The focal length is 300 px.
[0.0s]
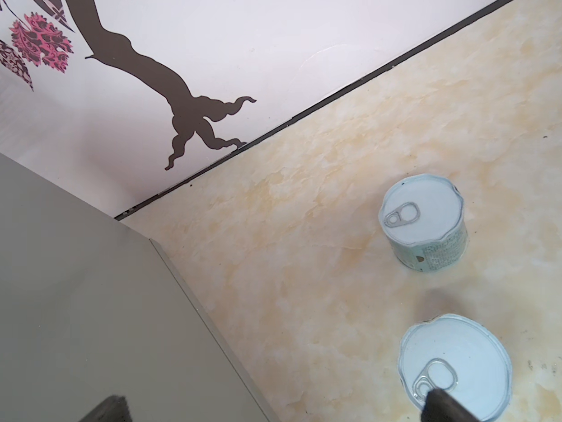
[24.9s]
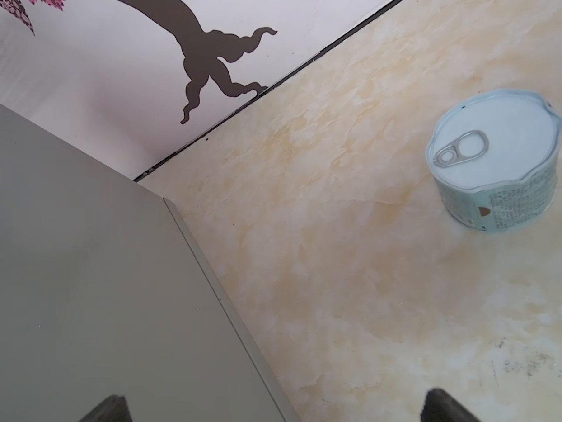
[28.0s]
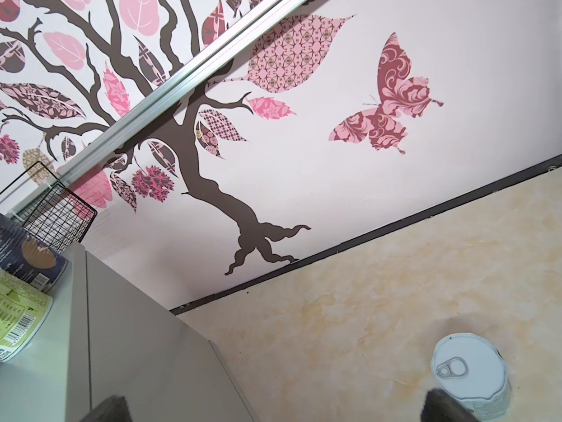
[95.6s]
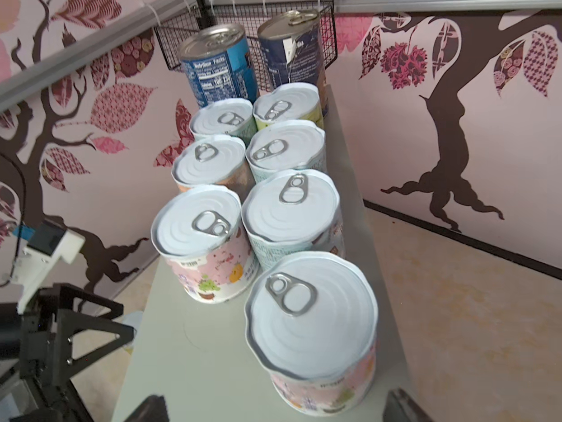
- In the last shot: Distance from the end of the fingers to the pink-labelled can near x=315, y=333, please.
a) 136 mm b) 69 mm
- b
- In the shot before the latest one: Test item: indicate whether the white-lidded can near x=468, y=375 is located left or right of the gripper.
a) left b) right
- b
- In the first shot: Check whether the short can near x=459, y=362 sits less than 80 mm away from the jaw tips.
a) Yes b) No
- b
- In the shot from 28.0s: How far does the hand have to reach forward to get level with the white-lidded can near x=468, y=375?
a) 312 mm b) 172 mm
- b
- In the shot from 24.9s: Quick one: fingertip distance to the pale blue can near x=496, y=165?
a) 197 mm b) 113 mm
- a
